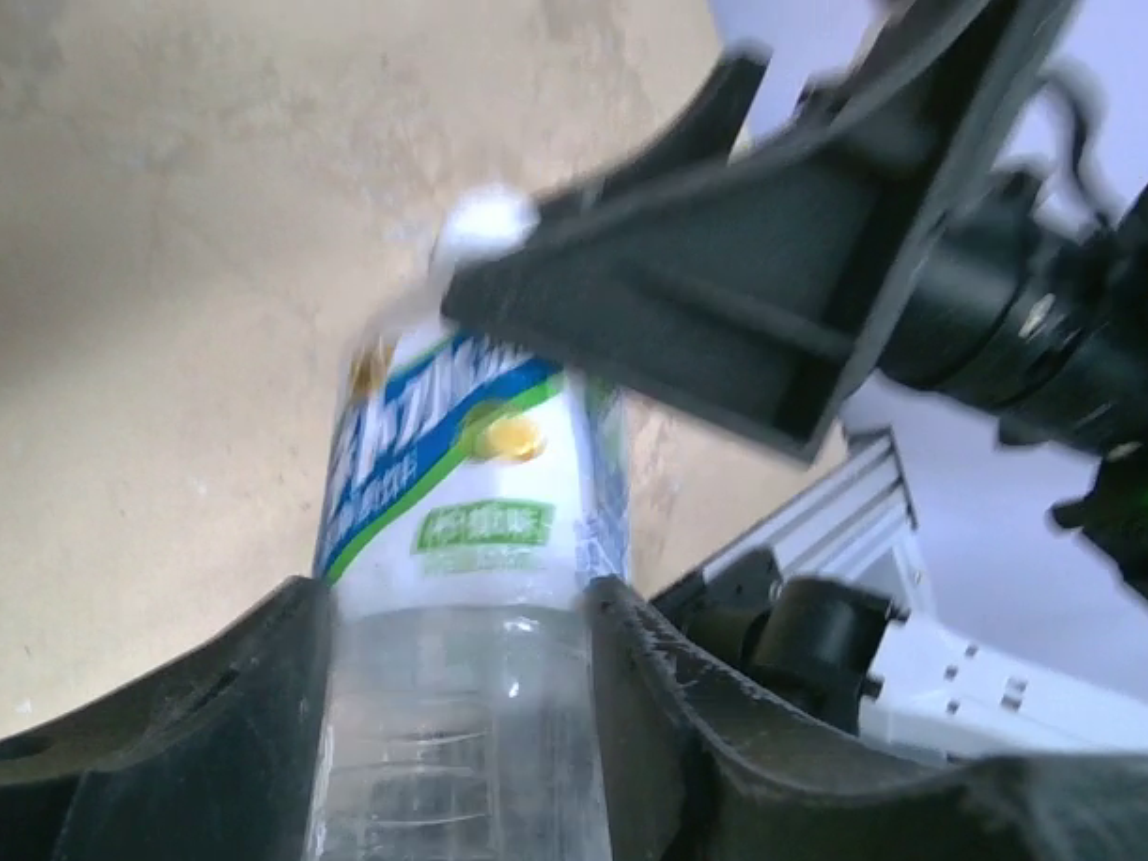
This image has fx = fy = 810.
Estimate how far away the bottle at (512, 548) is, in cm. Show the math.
Actual size ≈ 6.1 cm
Edges: (320, 541), (626, 553)
Apparent size = √((626 - 320)² + (553 - 541)²) = 306 px
Depth = focal length · actual size / apparent size = 810 · 6.1 / 306 = 16.1 cm
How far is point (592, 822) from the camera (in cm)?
13.0
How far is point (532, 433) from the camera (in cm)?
15.9
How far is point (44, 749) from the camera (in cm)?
7.2
